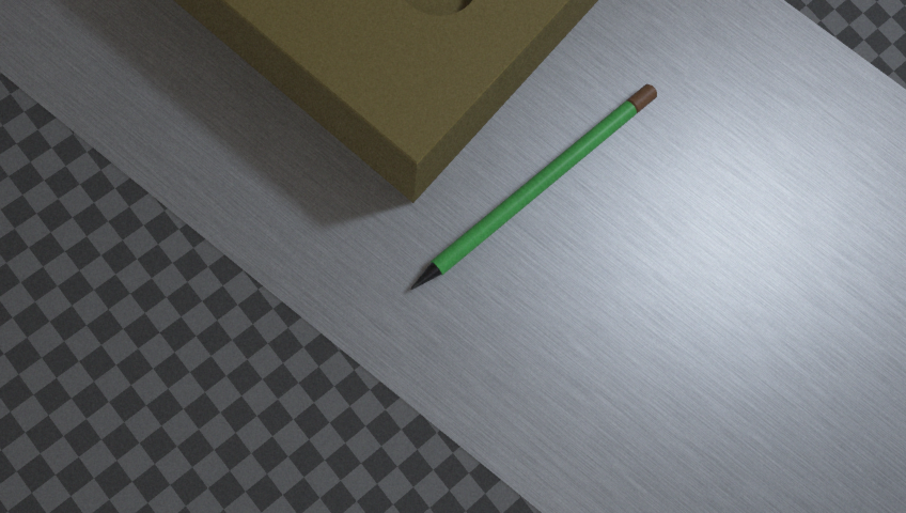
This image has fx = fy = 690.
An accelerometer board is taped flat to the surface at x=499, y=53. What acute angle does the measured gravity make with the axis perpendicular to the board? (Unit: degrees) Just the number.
0
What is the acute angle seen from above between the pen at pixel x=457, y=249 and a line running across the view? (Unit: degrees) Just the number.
41
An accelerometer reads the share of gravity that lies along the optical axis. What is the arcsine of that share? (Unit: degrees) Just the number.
77
